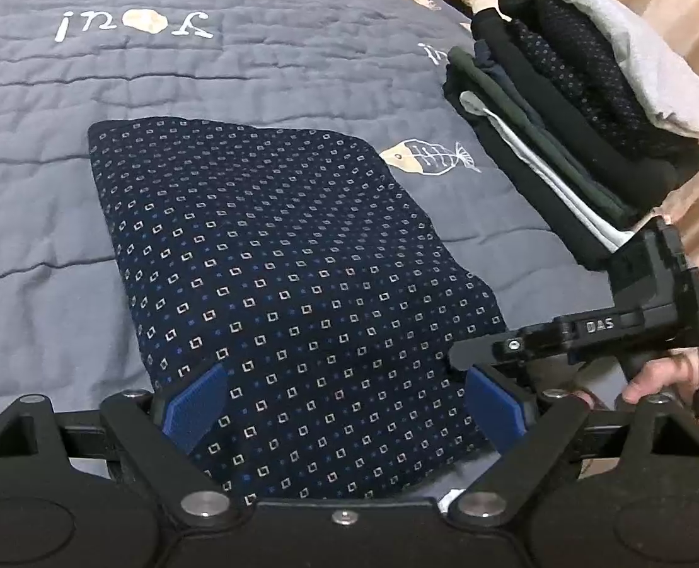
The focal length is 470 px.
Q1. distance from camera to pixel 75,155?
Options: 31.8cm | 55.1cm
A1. 31.8cm

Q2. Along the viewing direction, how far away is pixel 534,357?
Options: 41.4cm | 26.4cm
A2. 26.4cm

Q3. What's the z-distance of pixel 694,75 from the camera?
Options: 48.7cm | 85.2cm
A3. 48.7cm

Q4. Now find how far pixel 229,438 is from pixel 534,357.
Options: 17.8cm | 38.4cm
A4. 17.8cm

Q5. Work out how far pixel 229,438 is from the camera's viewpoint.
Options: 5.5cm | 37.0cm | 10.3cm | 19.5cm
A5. 19.5cm

